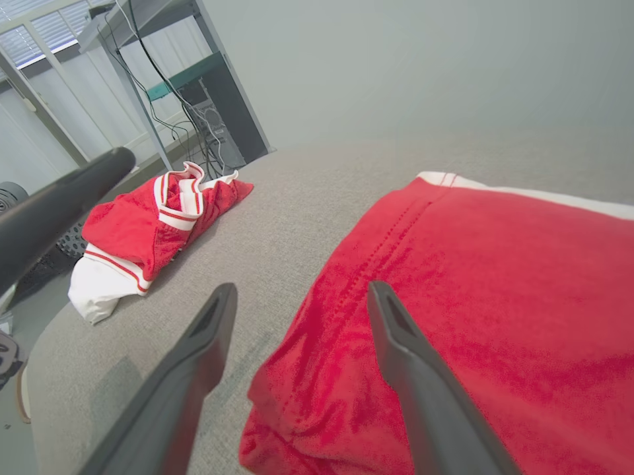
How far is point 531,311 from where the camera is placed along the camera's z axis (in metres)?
0.105

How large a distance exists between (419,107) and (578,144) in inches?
17.01

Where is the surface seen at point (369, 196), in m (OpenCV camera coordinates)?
(0.046, -0.036, 0.294)

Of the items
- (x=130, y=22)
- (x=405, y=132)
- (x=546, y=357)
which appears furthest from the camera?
(x=130, y=22)

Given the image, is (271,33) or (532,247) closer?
(532,247)

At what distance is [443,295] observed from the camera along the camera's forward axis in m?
0.115

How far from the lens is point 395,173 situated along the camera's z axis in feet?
1.030

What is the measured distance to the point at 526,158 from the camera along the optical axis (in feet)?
0.856

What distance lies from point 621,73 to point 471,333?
0.547 m

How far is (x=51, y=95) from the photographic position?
79.16 inches

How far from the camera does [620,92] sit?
0.458 meters

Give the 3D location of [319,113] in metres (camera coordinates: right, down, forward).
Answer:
(0.005, -0.296, 0.807)

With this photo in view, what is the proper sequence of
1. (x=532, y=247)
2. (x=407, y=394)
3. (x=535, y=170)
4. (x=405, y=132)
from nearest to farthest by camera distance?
1. (x=407, y=394)
2. (x=532, y=247)
3. (x=535, y=170)
4. (x=405, y=132)

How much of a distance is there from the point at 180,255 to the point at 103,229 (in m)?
0.098

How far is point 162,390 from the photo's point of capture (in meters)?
0.063

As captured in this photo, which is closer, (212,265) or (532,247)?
(532,247)

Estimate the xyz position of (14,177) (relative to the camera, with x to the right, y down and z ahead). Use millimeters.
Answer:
(-1915, -388, 1943)

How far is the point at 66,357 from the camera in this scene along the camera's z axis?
0.987 feet

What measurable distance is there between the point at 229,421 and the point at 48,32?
8.997ft

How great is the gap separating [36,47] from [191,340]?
2747mm

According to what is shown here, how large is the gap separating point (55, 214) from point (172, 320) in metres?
0.161

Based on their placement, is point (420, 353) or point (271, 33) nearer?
point (420, 353)

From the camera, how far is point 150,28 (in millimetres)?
1290
